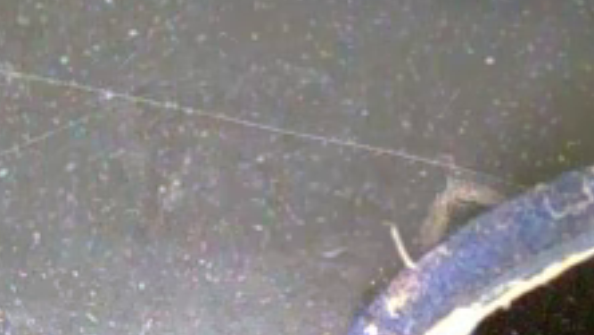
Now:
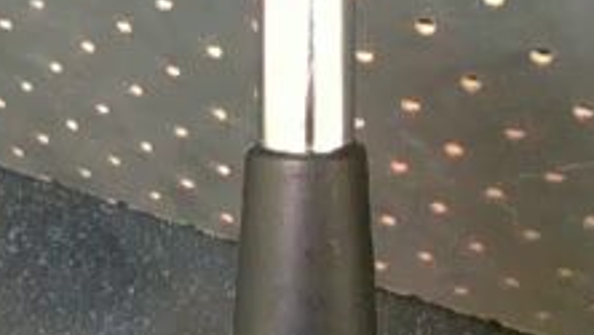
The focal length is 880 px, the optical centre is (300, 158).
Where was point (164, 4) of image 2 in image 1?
out of view
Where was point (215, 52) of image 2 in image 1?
out of view
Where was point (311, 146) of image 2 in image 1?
moved
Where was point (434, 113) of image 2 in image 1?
out of view
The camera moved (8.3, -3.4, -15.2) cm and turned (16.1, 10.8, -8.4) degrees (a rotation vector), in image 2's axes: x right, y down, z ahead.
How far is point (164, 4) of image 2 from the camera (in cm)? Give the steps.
Same point in image 1: out of view, so can't triangulate
Depth by eye: about 22.1 cm
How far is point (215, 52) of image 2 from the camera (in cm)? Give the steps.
Same point in image 1: out of view, so can't triangulate
Depth by eye: about 22.8 cm
